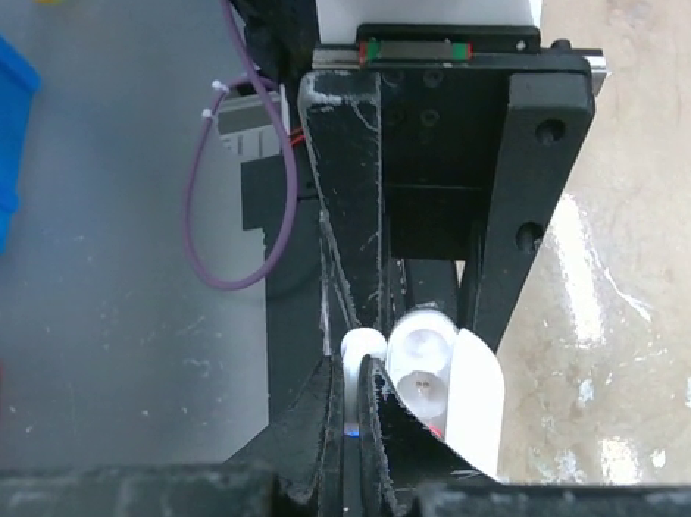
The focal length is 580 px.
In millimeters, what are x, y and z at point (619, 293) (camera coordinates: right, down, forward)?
(191, 24, 397)

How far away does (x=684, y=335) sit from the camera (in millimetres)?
376

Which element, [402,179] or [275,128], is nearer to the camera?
[402,179]

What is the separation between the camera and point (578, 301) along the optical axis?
0.401 metres

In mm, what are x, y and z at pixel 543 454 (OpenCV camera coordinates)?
(130, 129, 369)

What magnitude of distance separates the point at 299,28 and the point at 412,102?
241 millimetres

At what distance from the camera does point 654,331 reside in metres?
0.381

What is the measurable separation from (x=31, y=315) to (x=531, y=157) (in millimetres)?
484

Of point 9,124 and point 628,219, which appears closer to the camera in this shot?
point 628,219

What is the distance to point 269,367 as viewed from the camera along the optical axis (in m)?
0.431

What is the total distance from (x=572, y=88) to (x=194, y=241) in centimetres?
39.4

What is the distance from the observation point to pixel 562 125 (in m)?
0.148

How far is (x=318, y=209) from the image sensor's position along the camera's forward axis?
1.551 ft

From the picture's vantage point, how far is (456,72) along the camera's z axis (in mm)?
150

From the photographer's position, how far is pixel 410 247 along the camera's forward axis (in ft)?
0.716

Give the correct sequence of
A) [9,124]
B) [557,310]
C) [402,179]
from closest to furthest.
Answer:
1. [402,179]
2. [557,310]
3. [9,124]

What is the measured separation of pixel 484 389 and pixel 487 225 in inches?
1.85

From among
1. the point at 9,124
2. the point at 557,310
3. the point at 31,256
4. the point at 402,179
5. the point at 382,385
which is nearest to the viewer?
the point at 382,385

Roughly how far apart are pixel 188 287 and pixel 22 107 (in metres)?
0.283

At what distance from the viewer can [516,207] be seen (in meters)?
0.162

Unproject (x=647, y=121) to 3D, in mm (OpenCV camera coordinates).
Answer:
(230, -104, 440)

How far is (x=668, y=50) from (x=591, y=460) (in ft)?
1.066

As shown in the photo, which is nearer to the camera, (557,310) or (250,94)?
(557,310)
